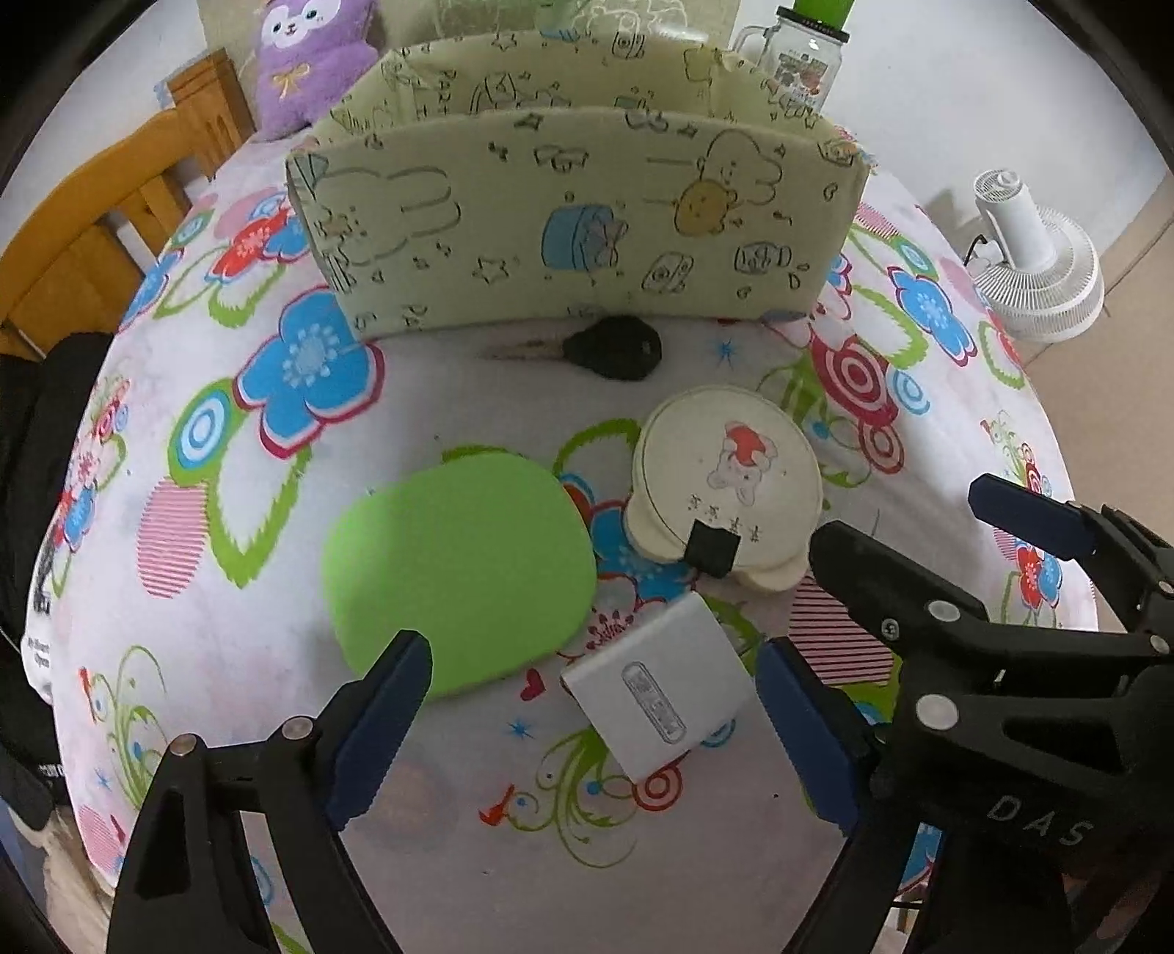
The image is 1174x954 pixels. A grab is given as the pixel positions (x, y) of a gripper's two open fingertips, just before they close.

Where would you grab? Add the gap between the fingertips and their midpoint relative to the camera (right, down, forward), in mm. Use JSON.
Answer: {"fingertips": [[558, 740], [737, 626]], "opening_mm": 68, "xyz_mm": [19, 53, 132]}

